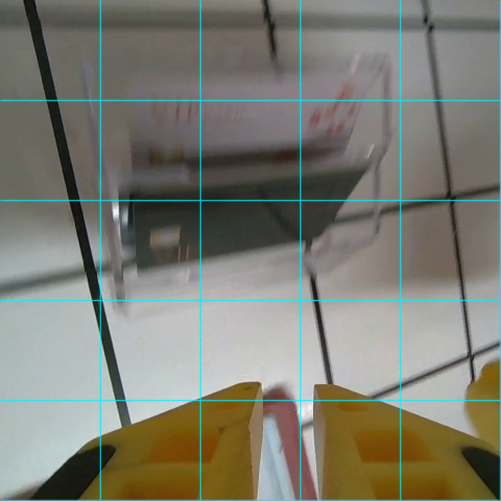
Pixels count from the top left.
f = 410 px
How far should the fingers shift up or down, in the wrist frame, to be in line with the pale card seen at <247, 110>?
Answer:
Up by 0.053 m
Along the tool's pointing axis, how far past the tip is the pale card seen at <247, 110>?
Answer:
About 0.079 m
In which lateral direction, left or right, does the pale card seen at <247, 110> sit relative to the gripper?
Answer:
Left
